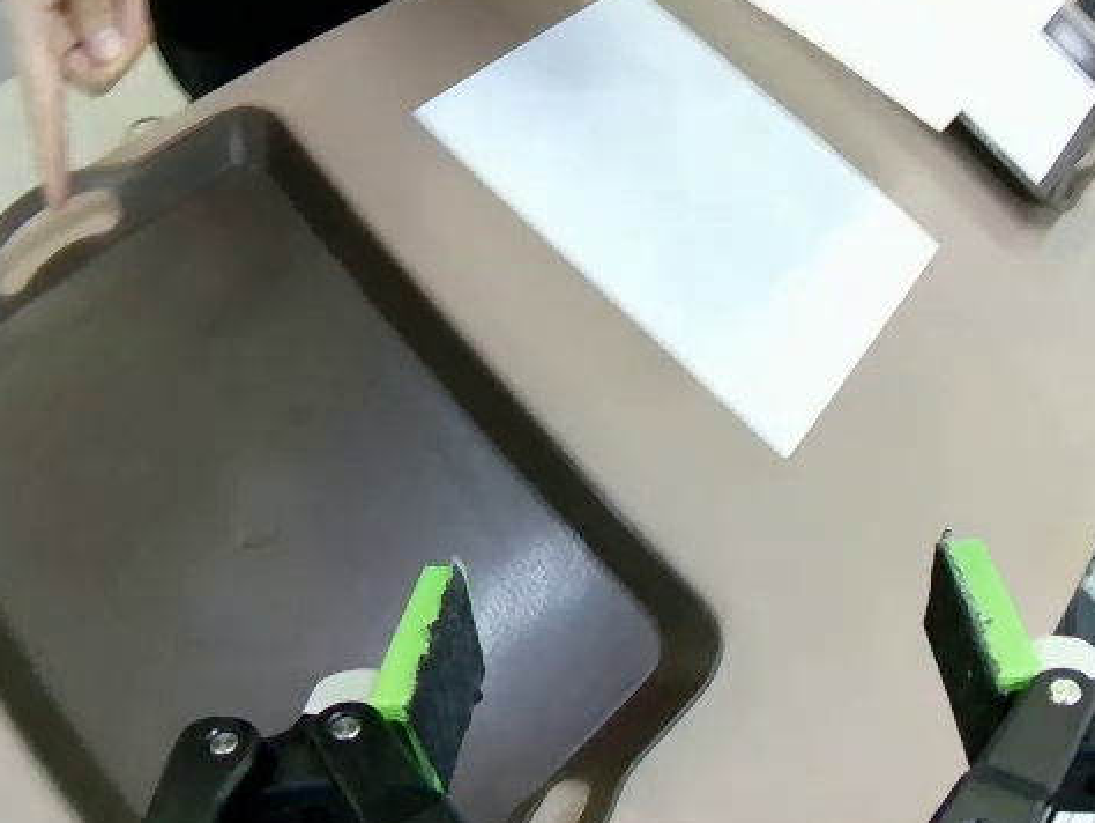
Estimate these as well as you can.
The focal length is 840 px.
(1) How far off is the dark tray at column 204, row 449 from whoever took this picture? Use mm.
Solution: 357mm
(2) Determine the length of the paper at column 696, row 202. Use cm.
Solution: 29.9cm
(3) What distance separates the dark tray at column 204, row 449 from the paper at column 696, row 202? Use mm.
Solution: 323mm
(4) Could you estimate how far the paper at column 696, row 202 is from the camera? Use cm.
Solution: 52.4cm
